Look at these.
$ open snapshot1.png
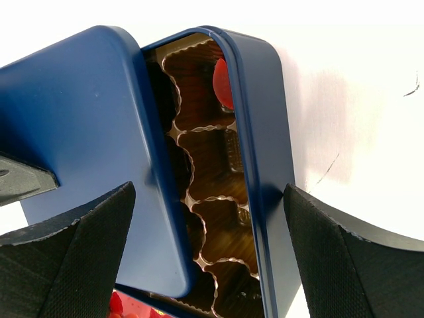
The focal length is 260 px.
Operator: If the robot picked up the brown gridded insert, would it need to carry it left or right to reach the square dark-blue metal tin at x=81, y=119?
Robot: left
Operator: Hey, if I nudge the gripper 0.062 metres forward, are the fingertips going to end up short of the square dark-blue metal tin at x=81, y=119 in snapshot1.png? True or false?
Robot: false
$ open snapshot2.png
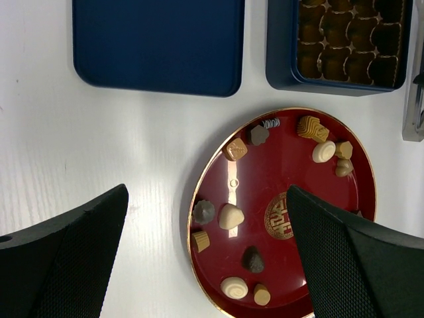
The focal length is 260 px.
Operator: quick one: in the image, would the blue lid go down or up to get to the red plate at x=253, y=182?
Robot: down
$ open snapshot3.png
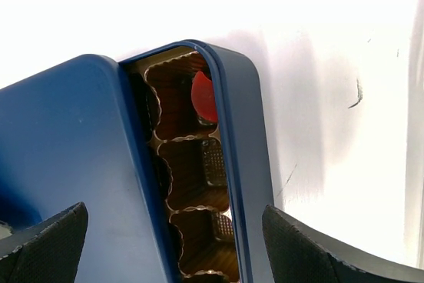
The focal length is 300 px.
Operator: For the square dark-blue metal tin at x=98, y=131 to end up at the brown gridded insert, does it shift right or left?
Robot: right
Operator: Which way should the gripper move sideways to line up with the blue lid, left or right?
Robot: left
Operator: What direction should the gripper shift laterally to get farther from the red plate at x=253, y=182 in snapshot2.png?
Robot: left
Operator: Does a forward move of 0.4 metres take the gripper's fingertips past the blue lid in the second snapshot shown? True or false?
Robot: true
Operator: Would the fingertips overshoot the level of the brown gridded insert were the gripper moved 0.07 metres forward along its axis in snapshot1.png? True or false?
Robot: true
